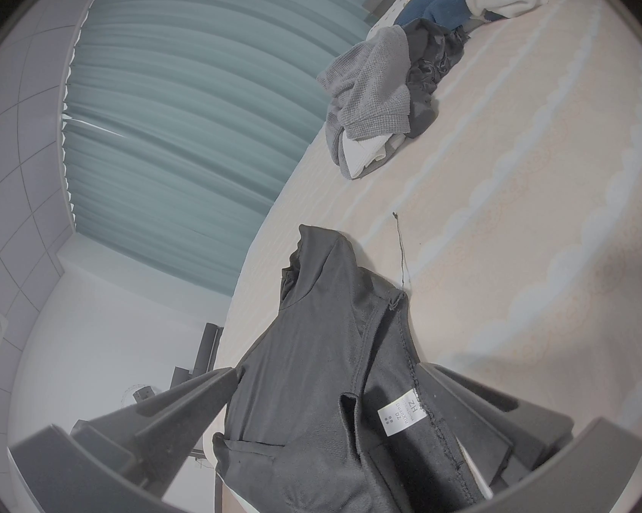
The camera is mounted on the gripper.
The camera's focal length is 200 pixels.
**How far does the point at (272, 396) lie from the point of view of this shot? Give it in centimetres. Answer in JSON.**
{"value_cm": 25.0}

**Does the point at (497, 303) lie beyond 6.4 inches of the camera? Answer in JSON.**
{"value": false}

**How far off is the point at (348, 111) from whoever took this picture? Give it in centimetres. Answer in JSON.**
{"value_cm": 21.4}

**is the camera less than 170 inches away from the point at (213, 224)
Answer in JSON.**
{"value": true}

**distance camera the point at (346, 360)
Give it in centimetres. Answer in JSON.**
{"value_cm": 16.3}

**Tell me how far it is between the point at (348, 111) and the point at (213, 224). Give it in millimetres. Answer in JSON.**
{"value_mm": 1885}

